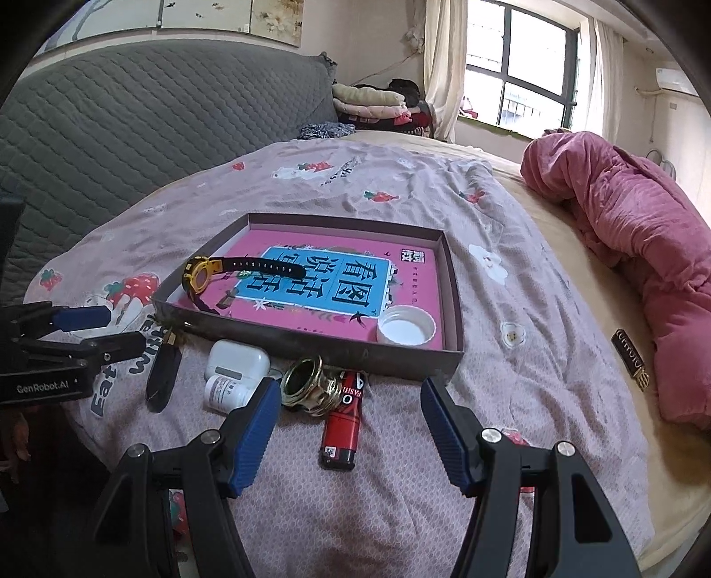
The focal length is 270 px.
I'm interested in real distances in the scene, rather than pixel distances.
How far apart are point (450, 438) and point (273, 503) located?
0.131m

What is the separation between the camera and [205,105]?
0.646 metres

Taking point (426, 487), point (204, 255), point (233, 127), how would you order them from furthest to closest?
1. point (233, 127)
2. point (204, 255)
3. point (426, 487)

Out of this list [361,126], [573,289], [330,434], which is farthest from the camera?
[361,126]

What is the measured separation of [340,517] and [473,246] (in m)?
0.402

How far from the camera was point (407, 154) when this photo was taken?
81.6 cm

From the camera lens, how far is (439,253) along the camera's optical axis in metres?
0.353

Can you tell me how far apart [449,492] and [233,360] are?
19.6 cm

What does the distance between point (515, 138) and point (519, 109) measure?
80.3 cm

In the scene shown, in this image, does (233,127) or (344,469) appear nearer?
(344,469)

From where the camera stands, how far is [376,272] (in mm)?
322

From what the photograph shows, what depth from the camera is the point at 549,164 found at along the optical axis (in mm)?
624

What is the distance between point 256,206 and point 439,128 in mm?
2338

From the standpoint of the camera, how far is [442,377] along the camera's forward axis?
0.209 metres

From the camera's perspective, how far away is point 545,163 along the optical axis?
0.648 metres

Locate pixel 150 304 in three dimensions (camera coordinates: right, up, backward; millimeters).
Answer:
(-244, 8, -263)

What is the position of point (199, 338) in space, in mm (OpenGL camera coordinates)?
(-152, -27, -240)

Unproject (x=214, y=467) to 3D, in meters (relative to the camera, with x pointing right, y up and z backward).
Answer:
(-0.039, -0.044, -0.061)

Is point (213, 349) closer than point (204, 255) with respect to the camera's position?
Yes

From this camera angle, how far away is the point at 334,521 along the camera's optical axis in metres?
0.130

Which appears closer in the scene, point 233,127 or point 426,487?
point 426,487

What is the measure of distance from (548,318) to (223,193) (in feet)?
2.155

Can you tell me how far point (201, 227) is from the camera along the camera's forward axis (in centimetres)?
40.6
